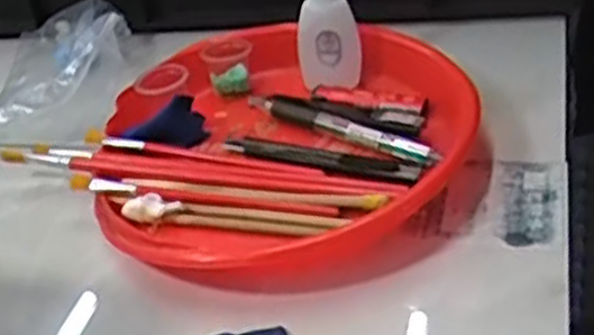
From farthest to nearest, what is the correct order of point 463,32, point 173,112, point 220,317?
point 463,32 → point 173,112 → point 220,317

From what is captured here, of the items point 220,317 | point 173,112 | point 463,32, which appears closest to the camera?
point 220,317

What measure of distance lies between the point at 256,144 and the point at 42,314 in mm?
170

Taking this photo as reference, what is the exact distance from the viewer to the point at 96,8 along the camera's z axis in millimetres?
691

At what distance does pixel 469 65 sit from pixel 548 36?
0.070m

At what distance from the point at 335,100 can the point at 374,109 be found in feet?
0.100

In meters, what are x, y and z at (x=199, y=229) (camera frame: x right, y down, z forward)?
(-0.058, 0.037, 0.513)

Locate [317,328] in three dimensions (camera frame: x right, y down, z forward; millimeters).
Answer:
(10, 81, 440)

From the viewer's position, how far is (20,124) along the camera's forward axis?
2.060 ft

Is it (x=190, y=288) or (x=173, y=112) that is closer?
(x=190, y=288)

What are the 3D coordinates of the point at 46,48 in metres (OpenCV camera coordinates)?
(-0.218, -0.103, 0.746)

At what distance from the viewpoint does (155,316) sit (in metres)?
0.469

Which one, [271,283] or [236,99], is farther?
[236,99]

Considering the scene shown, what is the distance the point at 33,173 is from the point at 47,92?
0.072 m

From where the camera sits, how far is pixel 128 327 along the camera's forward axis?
1.513 ft

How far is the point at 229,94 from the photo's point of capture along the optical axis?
63.0 cm

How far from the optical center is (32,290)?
19.56 inches

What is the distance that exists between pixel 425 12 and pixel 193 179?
25.4 centimetres

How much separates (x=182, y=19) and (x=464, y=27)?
0.771 feet

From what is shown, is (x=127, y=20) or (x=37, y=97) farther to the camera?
(x=127, y=20)

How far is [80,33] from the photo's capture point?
0.657 meters

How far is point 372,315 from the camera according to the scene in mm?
444

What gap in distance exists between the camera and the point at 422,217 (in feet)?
1.648
